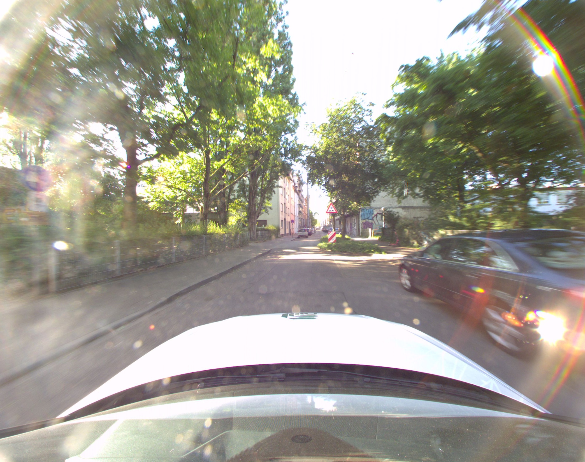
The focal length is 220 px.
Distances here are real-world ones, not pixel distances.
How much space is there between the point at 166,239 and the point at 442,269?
9.15 m

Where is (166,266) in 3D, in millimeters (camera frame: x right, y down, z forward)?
(-5022, 1402, 8430)

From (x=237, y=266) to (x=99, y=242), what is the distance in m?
4.54

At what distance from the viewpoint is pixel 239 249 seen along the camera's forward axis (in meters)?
15.6

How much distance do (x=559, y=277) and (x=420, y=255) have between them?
2436 mm

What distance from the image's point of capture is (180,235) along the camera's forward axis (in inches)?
371

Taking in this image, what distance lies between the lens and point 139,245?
728cm

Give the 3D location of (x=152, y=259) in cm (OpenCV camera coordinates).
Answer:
(-556, 113, 843)

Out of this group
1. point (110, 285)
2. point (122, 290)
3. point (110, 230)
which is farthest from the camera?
point (110, 230)

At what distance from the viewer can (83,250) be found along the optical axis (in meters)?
6.38

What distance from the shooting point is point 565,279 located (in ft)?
7.14

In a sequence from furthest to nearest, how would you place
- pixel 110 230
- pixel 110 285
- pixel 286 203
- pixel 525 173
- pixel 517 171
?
pixel 286 203
pixel 517 171
pixel 525 173
pixel 110 230
pixel 110 285

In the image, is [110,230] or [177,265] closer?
[110,230]

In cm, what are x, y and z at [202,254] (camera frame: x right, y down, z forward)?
(-517, 133, 1201)

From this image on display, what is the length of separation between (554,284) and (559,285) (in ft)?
0.11

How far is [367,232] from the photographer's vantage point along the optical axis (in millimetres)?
28138

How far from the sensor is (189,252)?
10285 mm

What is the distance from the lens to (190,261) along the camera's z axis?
10010mm

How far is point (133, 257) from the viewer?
730cm

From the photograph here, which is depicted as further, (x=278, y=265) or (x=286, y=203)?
(x=286, y=203)

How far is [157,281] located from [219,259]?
457cm

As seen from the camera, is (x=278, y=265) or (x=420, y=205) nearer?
(x=278, y=265)

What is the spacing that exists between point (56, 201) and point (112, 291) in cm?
3664
